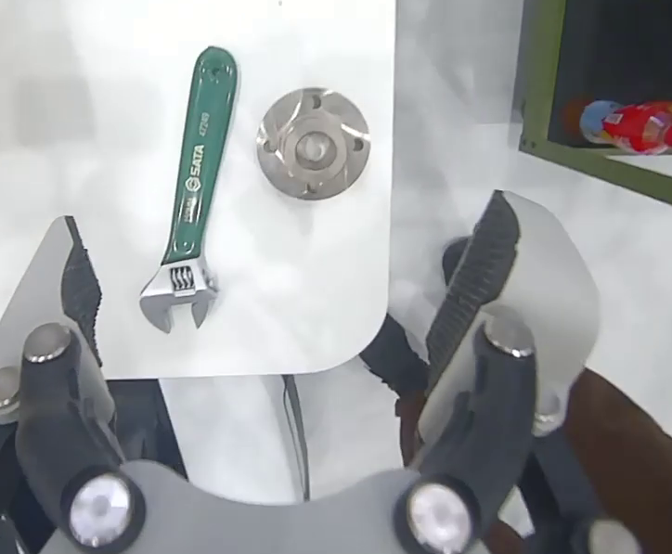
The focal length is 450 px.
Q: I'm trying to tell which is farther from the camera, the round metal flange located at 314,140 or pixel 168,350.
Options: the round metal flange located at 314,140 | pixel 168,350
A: pixel 168,350
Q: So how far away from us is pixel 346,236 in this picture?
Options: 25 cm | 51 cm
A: 25 cm
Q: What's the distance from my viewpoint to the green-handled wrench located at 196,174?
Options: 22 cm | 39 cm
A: 22 cm
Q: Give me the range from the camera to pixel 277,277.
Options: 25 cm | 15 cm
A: 25 cm
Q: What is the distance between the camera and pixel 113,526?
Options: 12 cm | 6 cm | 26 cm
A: 6 cm
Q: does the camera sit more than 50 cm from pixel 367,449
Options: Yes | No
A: Yes
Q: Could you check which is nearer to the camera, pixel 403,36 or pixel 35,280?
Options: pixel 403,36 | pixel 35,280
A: pixel 35,280
